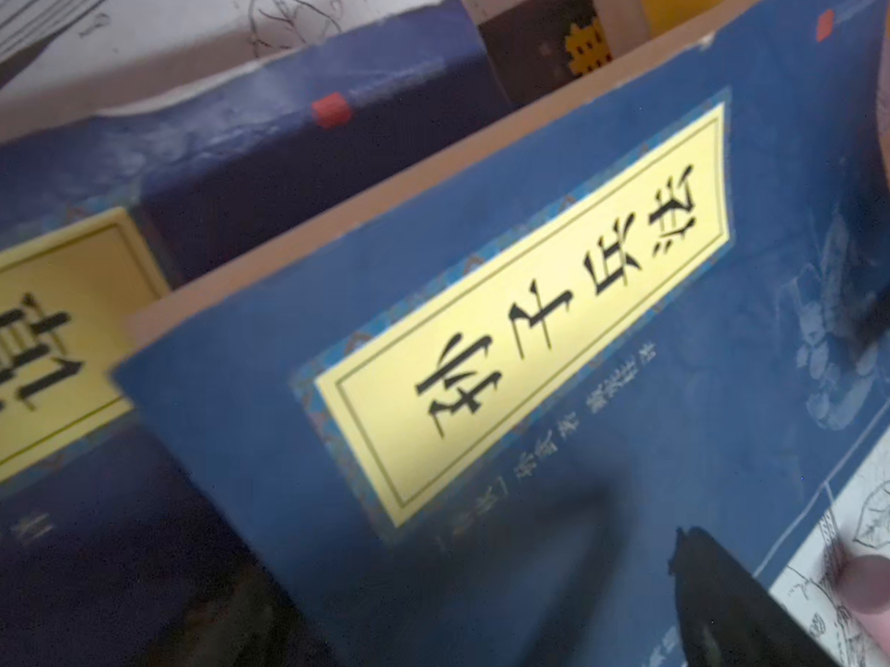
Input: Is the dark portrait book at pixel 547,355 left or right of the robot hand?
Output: I'm going with right.
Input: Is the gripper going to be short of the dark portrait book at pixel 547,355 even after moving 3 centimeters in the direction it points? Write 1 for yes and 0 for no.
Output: 0
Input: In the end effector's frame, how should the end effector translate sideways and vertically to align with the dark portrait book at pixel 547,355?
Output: Shift 1.3 centimeters to the right and 3.4 centimeters up.
